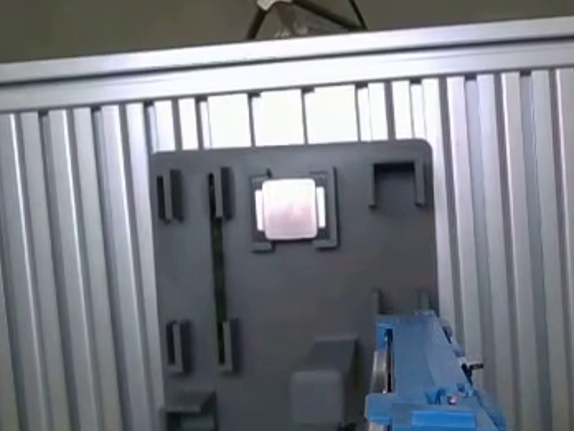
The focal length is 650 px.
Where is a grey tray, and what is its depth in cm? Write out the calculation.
Position in the image: (294, 334)
Edge pixels: (158, 298), (434, 286)
Size in pixels = √((434 − 158)² + (298 − 286)²) = 276 px
Real size ≈ 20.4 cm
Distance = focal length × real size / size in pixels = 650 × 20.4 / 276 = 48.0 cm
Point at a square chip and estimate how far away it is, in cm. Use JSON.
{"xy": [291, 210], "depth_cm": 45.6}
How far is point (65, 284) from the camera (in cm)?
48.4
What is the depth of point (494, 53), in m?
0.470
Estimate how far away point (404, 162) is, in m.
0.445
